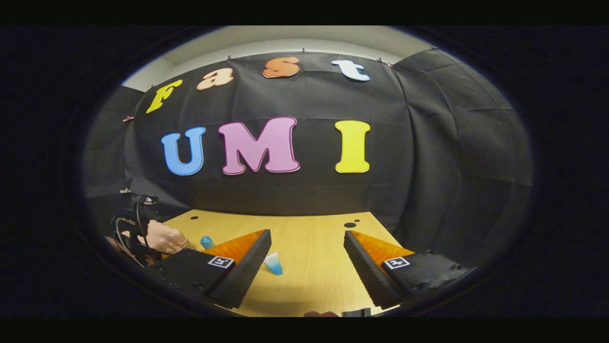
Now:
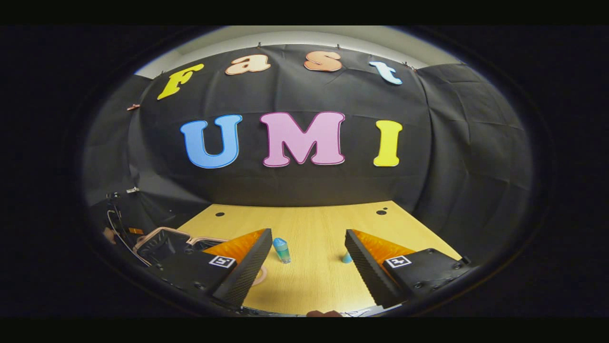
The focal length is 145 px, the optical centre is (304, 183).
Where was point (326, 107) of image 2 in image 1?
[280, 113]
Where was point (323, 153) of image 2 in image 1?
[276, 160]
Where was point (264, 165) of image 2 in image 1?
[224, 173]
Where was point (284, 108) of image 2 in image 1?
[239, 118]
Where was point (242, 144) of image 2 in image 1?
[206, 153]
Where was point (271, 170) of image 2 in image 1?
[231, 178]
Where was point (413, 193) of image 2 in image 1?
[396, 203]
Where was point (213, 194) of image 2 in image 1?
[190, 199]
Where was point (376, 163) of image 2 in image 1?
[338, 169]
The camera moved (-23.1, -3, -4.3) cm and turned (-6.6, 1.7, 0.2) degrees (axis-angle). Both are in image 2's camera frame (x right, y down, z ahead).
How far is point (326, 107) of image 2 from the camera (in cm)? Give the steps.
In image 1: (280, 113)
Lens distortion: too large to triangulate
Depth by eye ≈ 55.4 cm
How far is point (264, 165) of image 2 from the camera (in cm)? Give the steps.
In image 1: (224, 173)
Lens distortion: too large to triangulate
Depth by eye ≈ 66.6 cm
